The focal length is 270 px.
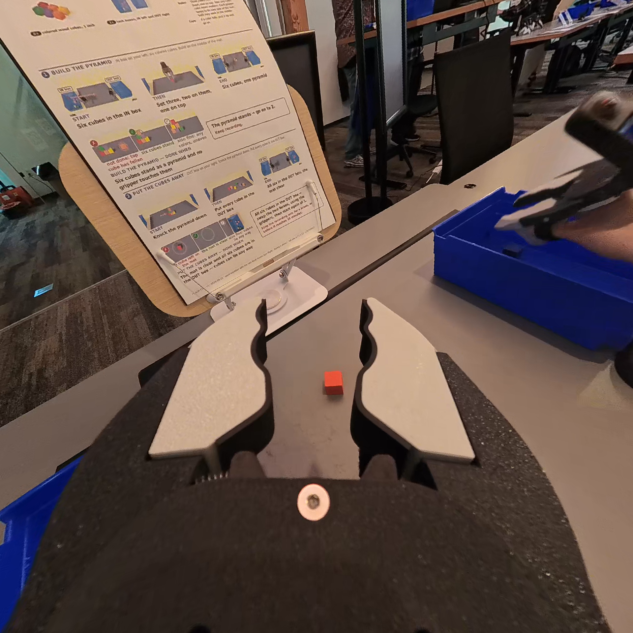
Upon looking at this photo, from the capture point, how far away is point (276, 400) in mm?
408

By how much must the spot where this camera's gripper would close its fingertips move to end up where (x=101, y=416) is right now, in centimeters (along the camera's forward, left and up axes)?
(29.8, 35.7, -17.5)

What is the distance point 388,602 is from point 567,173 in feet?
1.75

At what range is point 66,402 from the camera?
0.48 meters

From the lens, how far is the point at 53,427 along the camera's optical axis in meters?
0.44

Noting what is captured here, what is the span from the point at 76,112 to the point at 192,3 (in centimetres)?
21.1

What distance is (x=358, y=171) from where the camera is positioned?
302.5 cm

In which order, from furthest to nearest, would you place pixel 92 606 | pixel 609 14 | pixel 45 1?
pixel 609 14
pixel 45 1
pixel 92 606

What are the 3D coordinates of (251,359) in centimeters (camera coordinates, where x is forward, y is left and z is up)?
(8.7, 2.1, -1.4)

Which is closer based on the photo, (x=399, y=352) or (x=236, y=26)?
(x=399, y=352)

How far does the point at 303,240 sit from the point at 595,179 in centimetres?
37.4

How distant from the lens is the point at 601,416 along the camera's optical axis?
31.6 centimetres

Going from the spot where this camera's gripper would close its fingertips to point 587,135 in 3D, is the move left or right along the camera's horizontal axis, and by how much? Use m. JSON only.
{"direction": "right", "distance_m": 0.287}

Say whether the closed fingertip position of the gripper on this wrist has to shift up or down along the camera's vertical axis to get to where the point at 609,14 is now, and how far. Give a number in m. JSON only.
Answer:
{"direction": "up", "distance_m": 3.382}

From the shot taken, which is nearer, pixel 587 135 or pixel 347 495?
pixel 347 495

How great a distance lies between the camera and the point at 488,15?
6.674 feet

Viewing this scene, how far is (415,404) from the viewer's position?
0.07 m

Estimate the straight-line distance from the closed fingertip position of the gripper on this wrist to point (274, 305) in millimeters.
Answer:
411

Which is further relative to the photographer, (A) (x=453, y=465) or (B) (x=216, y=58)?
(B) (x=216, y=58)

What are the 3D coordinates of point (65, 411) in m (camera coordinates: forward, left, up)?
(0.462, 0.437, -0.166)

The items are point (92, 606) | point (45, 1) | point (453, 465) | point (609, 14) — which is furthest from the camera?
point (609, 14)

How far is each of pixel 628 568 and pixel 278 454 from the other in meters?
0.35

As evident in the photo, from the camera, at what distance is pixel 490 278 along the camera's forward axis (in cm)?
43.5

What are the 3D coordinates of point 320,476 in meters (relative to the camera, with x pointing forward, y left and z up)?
(0.325, -0.005, -0.195)

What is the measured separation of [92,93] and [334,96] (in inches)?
214.55

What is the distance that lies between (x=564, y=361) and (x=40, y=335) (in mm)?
2833

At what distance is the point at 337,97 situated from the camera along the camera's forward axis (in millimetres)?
4522
